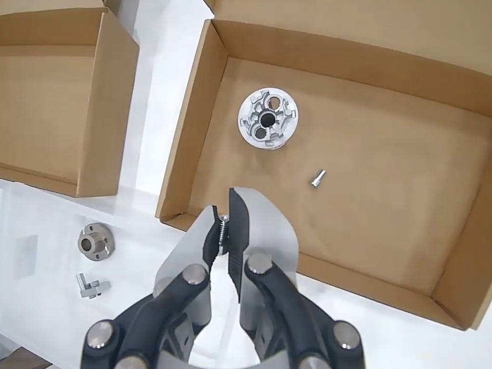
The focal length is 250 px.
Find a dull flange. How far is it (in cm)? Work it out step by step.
Location: (95, 243)
Opposite edges: (92, 223), (99, 260)
Apparent size = sqrt((99 - 92)^2 + (260 - 223)^2) = 38 px
Physical size: about 5.5 cm
Distance = focal length * physical size / apparent size = 250 * 5.5 / 38 = 36.2 cm
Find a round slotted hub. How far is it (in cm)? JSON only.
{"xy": [268, 120], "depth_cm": 25.0}
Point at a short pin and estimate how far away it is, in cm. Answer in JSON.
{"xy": [317, 178], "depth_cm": 28.7}
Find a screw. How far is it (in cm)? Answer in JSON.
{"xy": [222, 231], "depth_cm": 11.6}
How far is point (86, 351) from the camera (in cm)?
6.6
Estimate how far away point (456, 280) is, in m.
0.246
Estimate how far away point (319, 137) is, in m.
0.289
